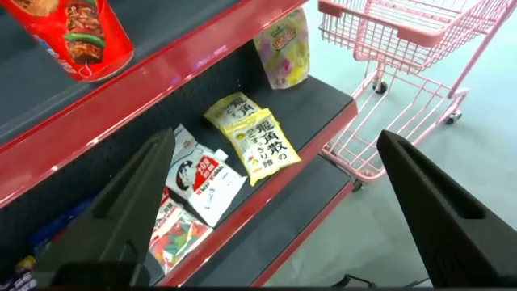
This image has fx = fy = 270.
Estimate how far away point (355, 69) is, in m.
1.448
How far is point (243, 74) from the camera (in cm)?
80.9
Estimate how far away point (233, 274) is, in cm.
90.1
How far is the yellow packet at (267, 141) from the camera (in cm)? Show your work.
True size ≈ 12.7 cm
Edge pixels: (239, 157), (283, 133)
Size in the image = √((283 - 239)² + (157 - 133)²) = 50 px
Distance from the camera = focal length · true size / size in the image = 270 · 12.7 / 50 = 68.6 cm
